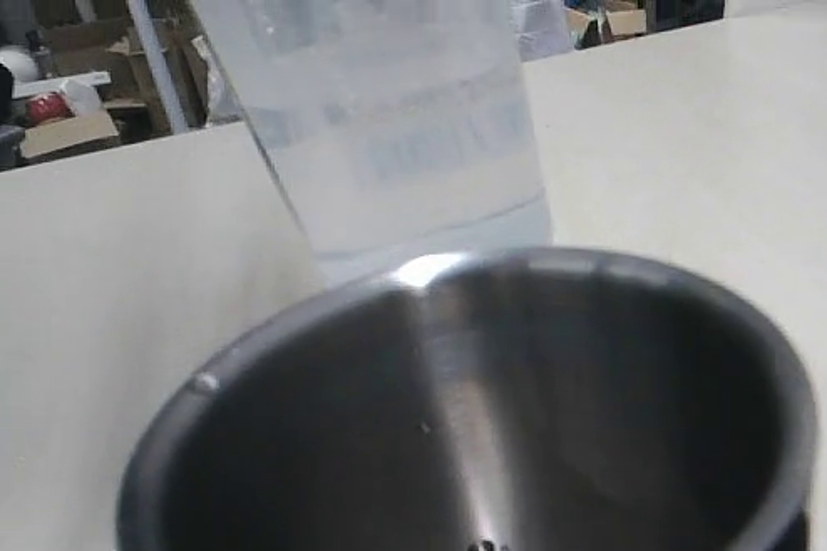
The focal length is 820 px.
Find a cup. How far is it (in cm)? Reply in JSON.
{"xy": [474, 504], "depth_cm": 13.3}
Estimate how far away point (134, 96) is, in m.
3.545
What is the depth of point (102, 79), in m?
3.417
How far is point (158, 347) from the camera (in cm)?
28.3
